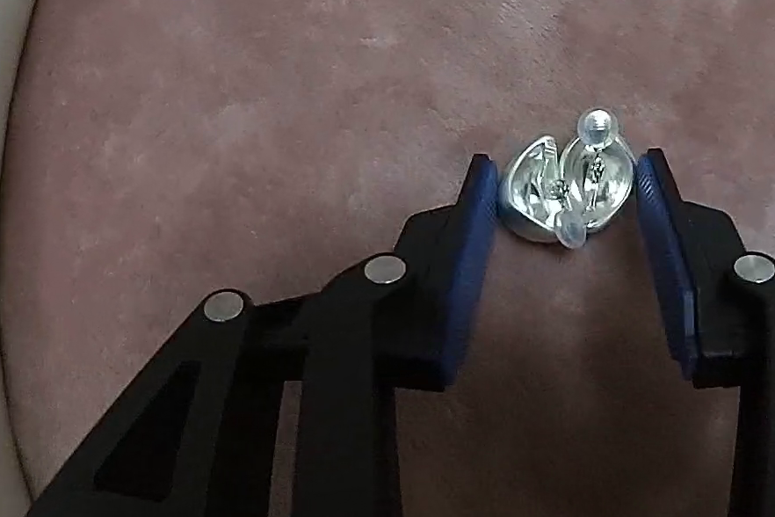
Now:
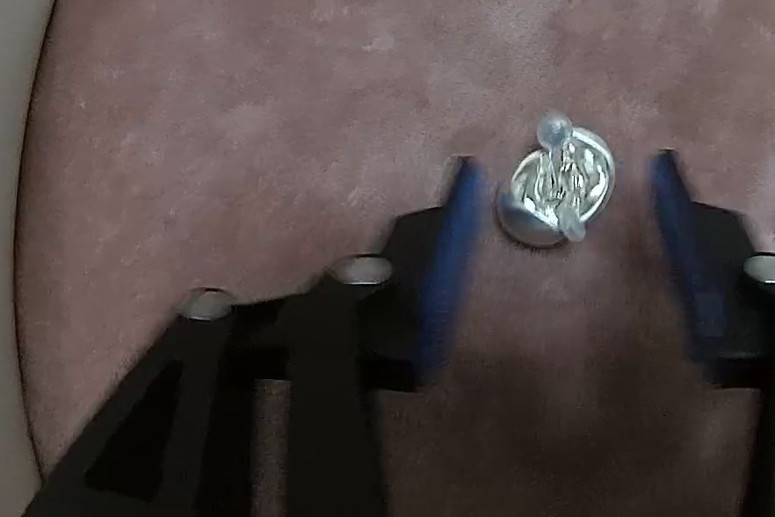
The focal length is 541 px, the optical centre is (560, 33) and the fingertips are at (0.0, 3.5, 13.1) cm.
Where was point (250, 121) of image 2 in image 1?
[241, 123]
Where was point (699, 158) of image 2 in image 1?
[720, 166]
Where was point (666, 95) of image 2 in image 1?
[684, 97]
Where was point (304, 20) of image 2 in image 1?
[299, 14]
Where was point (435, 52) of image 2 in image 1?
[439, 48]
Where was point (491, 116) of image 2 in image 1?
[499, 117]
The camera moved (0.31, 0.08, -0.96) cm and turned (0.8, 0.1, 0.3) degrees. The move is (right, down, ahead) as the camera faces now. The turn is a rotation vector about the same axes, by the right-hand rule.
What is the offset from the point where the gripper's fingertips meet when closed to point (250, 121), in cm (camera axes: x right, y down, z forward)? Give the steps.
Same point in image 1: (241, 123)
Lens distortion: large, but it mostly cancels out here
With the camera's turn undone = (241, 123) rotated by (-0.8, -0.1, -0.3) degrees = (239, 133)
Shift in y = 133 − 121 = 12 px
Pixels from centre = 133 − 33 = 100 px
Depth = (focal length × move down − pixels from centre × move ahead) ÷ shift = (541 × 0.08 − 100 × (-0.96)) ÷ 12 = (43.28 − (-96)) ÷ 12 = 139.28 ÷ 12 = 11.6 cm
Right of the camera ≈ -7.6 cm
Down from the camera ≈ 2.2 cm
Offset = (right, down, depth) − fingertips = (-7.6, 2.2, 11.6) − (0.0, 3.5, 13.1) = (-7.6, -1.3, -1.5) cm
Would closing now pinch that exact spot? no
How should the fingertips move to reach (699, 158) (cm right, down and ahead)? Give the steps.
Same point in image 1: (720, 166)
Lens distortion: too large to triangulate
Estimated depth ≈ 14.1 cm
Right of the camera ≈ 3.8 cm
Down from the camera ≈ 3.4 cm
Offset = (right, down, depth) − fingertips = (3.8, 3.4, 14.1) − (0.0, 3.5, 13.1) = (3.8, -0.1, 1.0) cm
Would closing now pinch that exact spot? maybe
